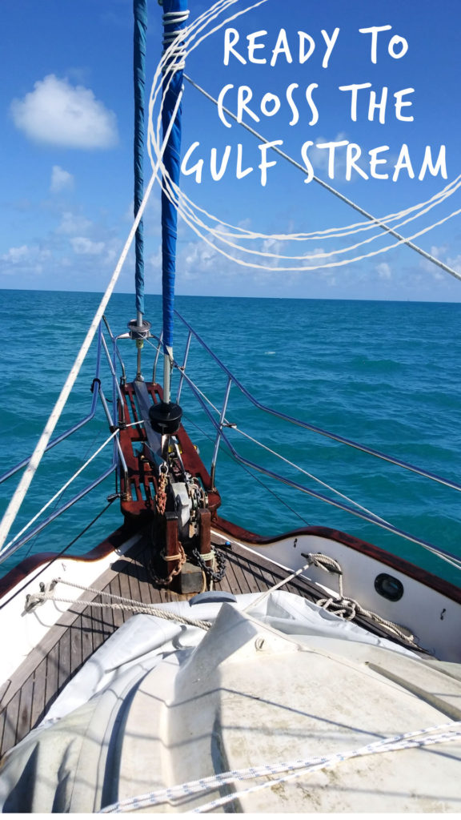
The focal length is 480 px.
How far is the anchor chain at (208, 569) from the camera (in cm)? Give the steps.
Endpoints: (193, 549), (219, 582)
Actual size ≈ 36.0 cm
Size in pixels = sqrt((219 - 193)^2 + (582 - 549)^2) = 42 px
Depth = focal length * actual size / size in pixels = 480 * 36.0 / 42 = 411.4 cm
